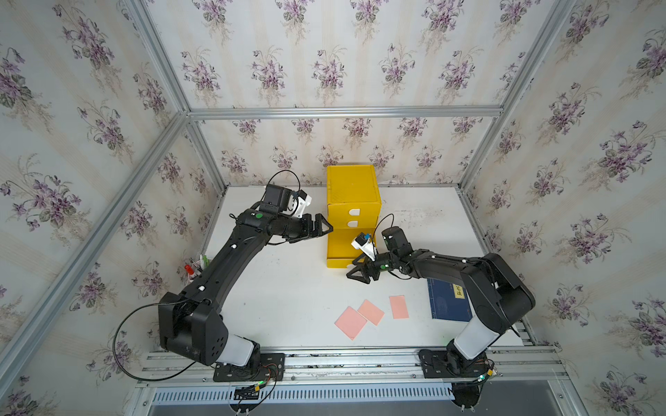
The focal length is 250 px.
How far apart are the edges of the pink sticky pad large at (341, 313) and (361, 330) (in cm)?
8.2
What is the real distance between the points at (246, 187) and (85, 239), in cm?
70.6
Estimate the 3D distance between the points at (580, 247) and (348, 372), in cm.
75.8
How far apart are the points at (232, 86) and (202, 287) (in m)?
0.757
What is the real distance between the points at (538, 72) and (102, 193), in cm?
133.3
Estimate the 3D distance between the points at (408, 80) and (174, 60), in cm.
79.1
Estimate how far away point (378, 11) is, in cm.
76.2
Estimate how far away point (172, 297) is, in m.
0.420
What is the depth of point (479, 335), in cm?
56.0
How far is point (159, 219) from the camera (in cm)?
83.4
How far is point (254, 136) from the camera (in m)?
1.068
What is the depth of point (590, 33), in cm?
68.6
